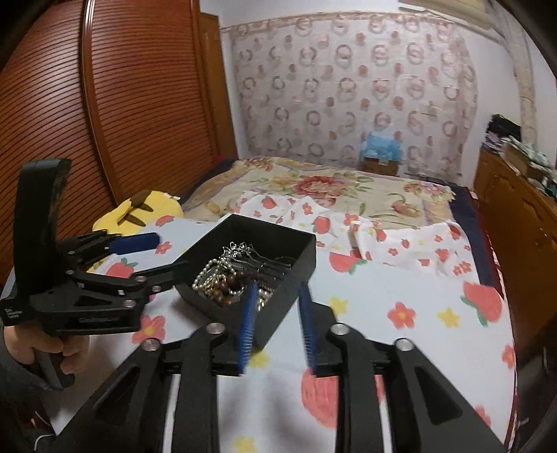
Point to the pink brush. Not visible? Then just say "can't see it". can't see it
Give the pixel coordinates of a black open box. Not visible? Then just say "can't see it". (x=258, y=227)
